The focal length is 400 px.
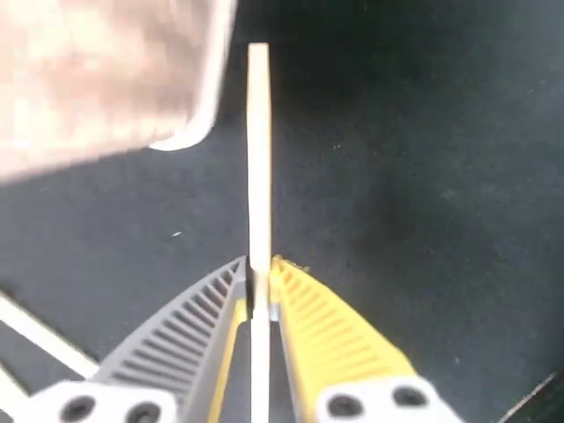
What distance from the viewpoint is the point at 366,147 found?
6.95 inches

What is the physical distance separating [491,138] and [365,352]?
0.410 ft

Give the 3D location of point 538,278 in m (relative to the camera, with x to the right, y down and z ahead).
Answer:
(0.122, 0.033, 0.184)

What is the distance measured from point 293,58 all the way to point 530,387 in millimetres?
194

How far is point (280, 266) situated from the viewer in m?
0.13

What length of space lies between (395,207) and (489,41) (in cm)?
7.7

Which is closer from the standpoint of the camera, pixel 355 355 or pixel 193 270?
pixel 355 355

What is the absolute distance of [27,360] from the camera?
211 millimetres

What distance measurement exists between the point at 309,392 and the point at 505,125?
0.15 m

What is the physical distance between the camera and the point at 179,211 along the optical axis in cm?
18.7

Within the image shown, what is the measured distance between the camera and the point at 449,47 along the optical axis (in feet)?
0.54

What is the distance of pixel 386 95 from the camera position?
172 mm

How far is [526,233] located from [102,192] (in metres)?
0.19

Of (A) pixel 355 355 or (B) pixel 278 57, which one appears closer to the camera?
(A) pixel 355 355

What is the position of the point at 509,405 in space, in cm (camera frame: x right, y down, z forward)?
(11.8, 9.9, 19.9)

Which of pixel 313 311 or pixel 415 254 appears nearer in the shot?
pixel 313 311

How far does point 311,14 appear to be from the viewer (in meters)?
0.17

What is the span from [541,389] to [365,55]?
0.581 feet

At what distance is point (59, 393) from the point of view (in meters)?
0.07

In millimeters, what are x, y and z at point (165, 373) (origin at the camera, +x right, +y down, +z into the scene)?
(-22, 35, 83)

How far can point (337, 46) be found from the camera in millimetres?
168
